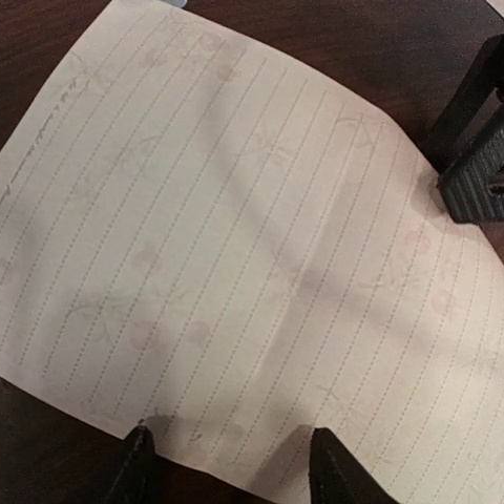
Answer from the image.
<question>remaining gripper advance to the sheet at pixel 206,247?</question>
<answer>3.8 cm</answer>
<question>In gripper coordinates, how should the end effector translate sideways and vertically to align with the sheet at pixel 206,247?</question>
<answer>left 0.8 cm / up 4.6 cm</answer>
